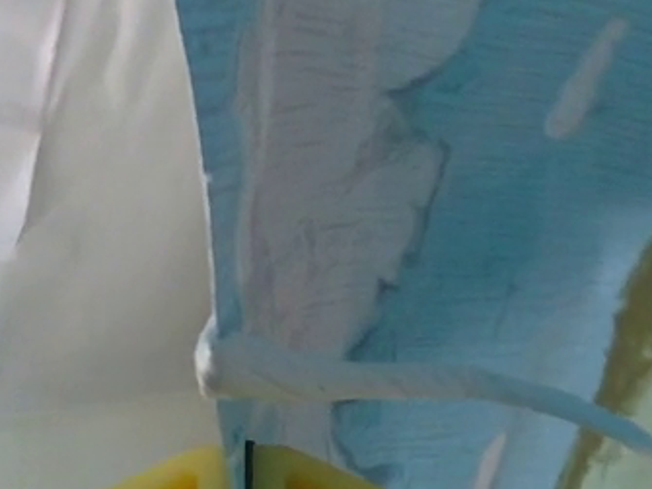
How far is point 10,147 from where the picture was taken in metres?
0.183

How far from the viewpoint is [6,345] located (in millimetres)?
194

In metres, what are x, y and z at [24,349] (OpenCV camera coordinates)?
(-0.081, 0.028, 0.197)

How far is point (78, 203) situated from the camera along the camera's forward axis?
0.197 metres

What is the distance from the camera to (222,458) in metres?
0.085

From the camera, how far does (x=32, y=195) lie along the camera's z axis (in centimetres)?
19.1

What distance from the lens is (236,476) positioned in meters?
0.079

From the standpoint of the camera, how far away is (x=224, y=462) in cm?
8.4

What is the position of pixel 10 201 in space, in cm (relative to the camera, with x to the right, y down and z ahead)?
(-8.1, -1.1, 18.8)

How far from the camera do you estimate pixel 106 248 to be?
20.3 cm

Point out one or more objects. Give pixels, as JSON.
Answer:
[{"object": "paper bag", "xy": [483, 117]}]
